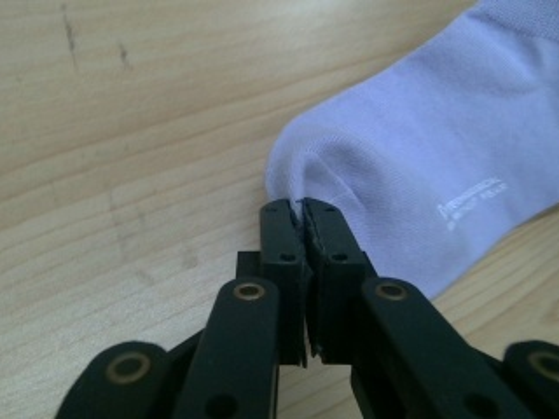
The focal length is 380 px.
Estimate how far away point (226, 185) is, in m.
0.148
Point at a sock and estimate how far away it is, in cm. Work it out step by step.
Location: (479, 133)
Endpoints: (412, 55), (518, 223)
Apparent size = sqrt((518 - 412)**2 + (223 - 55)**2) = 199 px
Real size ~ 8.4 cm
Distance = focal length * real size / apparent size = 380 * 8.4 / 199 = 16.0 cm
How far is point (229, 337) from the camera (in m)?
0.061
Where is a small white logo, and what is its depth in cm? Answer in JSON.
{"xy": [453, 210], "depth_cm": 14.2}
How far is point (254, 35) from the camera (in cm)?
18.1
